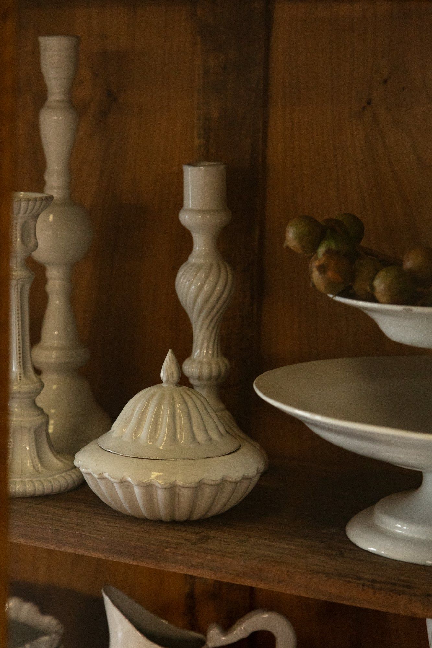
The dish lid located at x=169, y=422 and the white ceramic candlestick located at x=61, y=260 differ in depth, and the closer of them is the dish lid.
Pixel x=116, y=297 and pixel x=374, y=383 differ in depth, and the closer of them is pixel x=374, y=383.
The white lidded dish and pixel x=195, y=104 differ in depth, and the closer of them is the white lidded dish.
